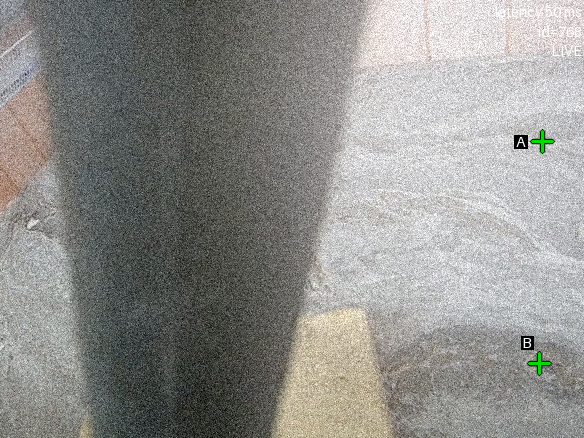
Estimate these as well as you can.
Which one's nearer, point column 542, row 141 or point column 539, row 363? point column 539, row 363
